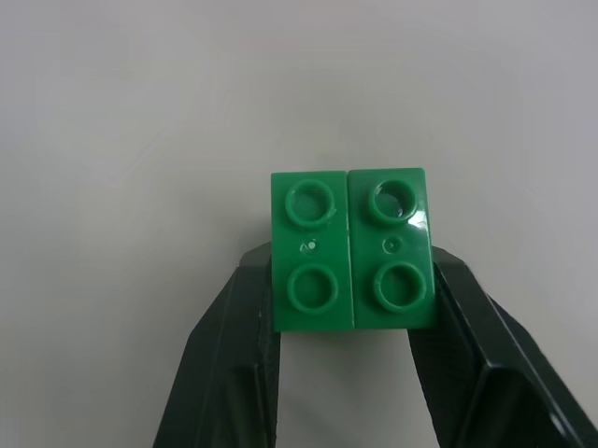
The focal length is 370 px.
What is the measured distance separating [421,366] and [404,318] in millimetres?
17

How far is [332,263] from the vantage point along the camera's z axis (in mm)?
77

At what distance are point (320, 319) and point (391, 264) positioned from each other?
18mm

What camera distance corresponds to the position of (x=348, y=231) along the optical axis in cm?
7.8

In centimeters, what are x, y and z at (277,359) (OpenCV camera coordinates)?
(-0.5, 3.0, 8.3)

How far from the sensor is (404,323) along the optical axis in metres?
0.074

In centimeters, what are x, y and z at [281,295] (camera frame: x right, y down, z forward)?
(-0.4, 1.5, 7.7)

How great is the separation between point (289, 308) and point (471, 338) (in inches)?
1.36

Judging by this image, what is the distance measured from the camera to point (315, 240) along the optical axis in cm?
7.8

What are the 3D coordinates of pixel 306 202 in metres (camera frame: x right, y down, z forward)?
(0.002, -0.005, 0.081)

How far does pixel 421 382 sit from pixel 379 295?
0.027m

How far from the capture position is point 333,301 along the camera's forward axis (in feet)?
0.242

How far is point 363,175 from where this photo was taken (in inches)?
3.16

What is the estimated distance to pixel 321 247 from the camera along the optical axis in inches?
3.07

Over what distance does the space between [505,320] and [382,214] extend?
0.029 m

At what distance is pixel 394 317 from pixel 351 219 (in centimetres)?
2.2

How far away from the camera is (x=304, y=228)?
0.078 m

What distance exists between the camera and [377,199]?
8.0 centimetres
